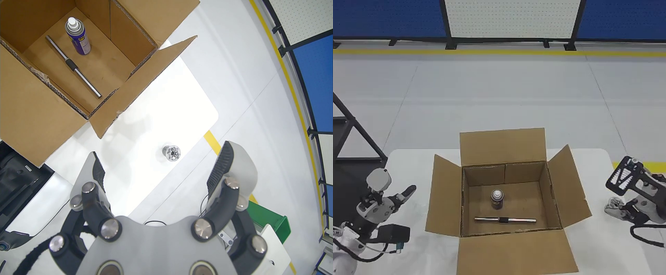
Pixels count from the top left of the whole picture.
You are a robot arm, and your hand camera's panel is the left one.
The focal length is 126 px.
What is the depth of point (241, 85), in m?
1.411
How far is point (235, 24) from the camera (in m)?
1.334
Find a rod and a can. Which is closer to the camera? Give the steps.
Rod: at (73, 66), depth ≈ 35.9 cm
Can: at (77, 36), depth ≈ 28.9 cm
Compare the depths: 28.9 < 35.9
Answer: can
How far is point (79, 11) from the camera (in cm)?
35.6
